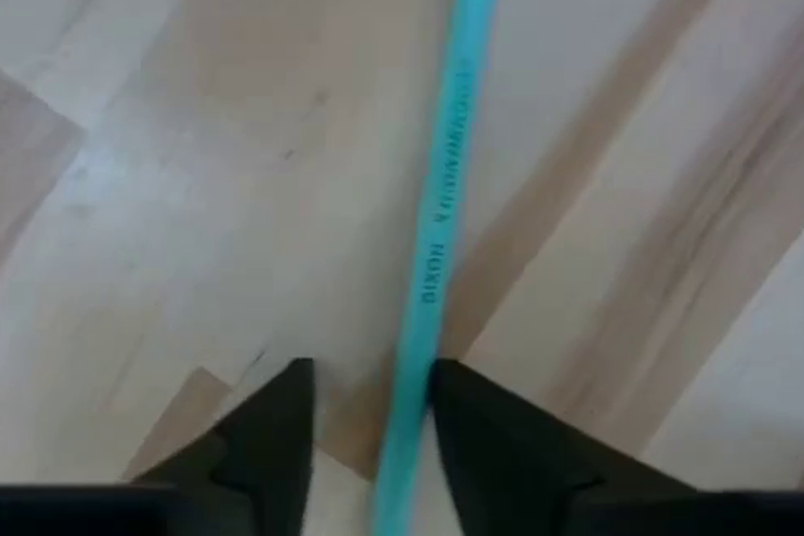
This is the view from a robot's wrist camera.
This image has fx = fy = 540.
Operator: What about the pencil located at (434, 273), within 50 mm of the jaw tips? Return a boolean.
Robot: true
